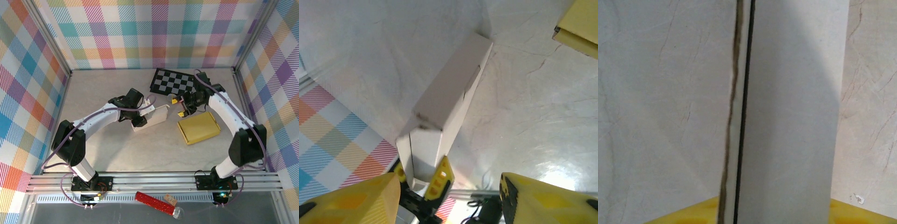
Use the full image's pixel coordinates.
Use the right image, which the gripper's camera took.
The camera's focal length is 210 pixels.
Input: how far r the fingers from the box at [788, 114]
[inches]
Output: 2.1 in
